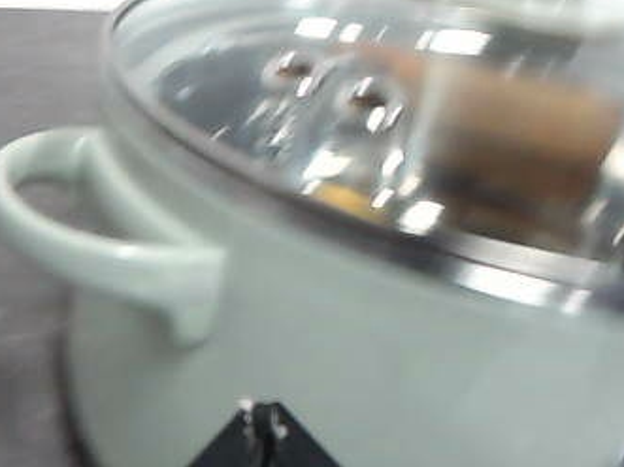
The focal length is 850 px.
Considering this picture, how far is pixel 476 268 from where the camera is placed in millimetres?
170

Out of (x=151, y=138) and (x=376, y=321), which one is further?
(x=151, y=138)

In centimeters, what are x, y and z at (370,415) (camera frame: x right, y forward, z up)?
(1.3, 19.1, -4.1)

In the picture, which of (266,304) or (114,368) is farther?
(114,368)

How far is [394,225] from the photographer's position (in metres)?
0.177

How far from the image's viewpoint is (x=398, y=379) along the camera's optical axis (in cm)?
18.5

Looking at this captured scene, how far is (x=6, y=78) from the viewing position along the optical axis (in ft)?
1.900

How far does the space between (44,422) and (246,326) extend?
0.464 feet

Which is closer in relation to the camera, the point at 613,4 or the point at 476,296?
the point at 476,296

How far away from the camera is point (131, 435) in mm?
239

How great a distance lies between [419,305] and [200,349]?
0.197 feet

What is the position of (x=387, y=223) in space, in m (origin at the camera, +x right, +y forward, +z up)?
(0.015, 0.177, 0.002)

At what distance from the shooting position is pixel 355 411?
192 millimetres

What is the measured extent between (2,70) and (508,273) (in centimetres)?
50.3

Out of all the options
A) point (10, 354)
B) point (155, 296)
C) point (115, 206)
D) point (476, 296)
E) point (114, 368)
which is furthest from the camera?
point (10, 354)

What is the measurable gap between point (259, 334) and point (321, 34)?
19.2 cm

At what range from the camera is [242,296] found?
19.4 centimetres

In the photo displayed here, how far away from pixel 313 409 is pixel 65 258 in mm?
66

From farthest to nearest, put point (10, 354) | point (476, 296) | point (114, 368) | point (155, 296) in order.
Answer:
point (10, 354)
point (114, 368)
point (155, 296)
point (476, 296)

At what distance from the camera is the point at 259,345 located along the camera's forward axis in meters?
0.197

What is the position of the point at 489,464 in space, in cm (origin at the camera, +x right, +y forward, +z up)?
(3.8, 18.7, -5.0)

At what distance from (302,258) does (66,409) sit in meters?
0.166

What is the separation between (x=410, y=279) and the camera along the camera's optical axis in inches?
6.82
